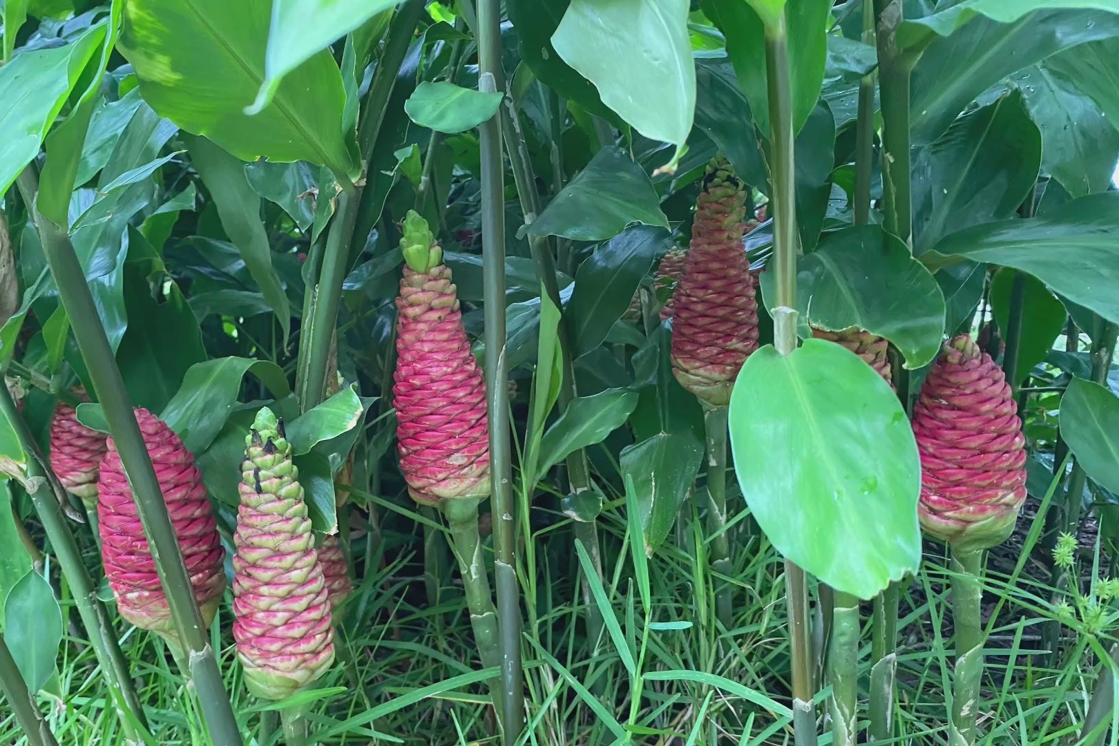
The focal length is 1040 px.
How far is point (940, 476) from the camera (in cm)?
61.0
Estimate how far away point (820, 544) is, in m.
0.472
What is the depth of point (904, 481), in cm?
47.5
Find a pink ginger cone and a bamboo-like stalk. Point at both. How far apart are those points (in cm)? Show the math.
Pink ginger cone: pixel (436, 381), depth ~ 66.2 cm
Bamboo-like stalk: pixel (54, 523), depth ~ 69.9 cm
Difference in the image plane ~ 27.6 cm
Depth difference = 69.9 - 66.2 = 3.7 cm
Distance = sqrt(difference in the image plane**2 + depth difference**2) = sqrt(27.6**2 + 3.7**2) = 27.8 cm
